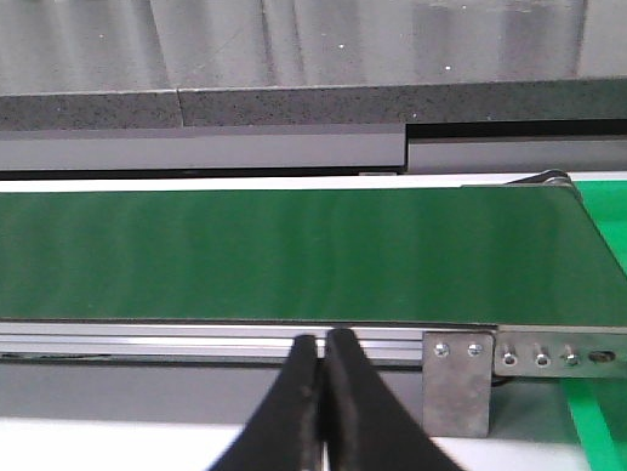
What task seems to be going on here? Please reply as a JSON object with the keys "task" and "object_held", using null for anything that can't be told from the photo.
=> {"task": null, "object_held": null}
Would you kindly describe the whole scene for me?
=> A flat, dark green surface that looks like a conveyor belt runs across the middle of the view, with a silvery metal rail and bolted metal plates along its near side. Behind it is a grey panel topped by a speckled stone-like ledge, and a brighter green strip is visible at the right edge. No loose items are visible on the dark green surface, and a dark, blurry shape pokes up from the bottom of the photo.
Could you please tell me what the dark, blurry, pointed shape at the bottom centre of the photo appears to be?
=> It appears to be part of the robot's own gripper, out of focus because it is close to the camera.
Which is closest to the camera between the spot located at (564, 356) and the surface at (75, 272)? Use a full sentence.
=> Of the spot located at (564, 356) and the surface at (75, 272), the lower depth value goes to the spot located at (564, 356).
